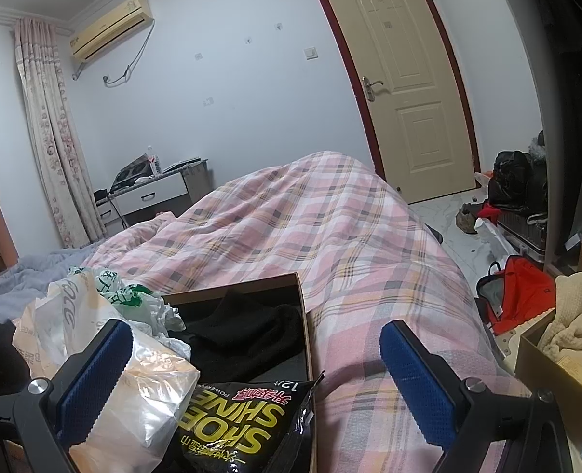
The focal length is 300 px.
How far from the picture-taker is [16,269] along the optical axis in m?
0.71

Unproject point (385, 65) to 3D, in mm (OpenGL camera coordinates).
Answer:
(722, 1218, -1820)

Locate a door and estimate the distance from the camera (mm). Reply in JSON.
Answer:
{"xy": [405, 78], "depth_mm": 1842}

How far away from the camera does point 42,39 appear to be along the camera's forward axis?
1.27 m

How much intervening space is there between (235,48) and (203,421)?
7.508 feet

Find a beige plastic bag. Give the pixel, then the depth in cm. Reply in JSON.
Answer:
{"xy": [121, 402], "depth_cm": 9.6}

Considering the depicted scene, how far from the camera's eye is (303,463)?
0.10 meters

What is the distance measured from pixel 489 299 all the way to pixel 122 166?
2.62m

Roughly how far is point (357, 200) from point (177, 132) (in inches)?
77.16

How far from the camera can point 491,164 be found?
72.22 inches

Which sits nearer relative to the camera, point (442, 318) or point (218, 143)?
point (442, 318)

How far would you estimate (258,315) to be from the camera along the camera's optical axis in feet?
0.84

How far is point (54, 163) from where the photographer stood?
4.837 feet

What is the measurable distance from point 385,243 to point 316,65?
190.7 cm

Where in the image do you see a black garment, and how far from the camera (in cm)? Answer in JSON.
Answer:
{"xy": [251, 334], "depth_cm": 23.3}

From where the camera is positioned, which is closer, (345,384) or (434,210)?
(345,384)

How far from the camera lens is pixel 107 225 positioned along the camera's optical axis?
1897 mm

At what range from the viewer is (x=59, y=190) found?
1.50 metres

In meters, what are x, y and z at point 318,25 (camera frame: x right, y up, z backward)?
(0.254, 1.519, -1.755)

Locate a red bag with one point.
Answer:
(516, 296)

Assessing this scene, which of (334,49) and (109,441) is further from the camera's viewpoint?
(334,49)
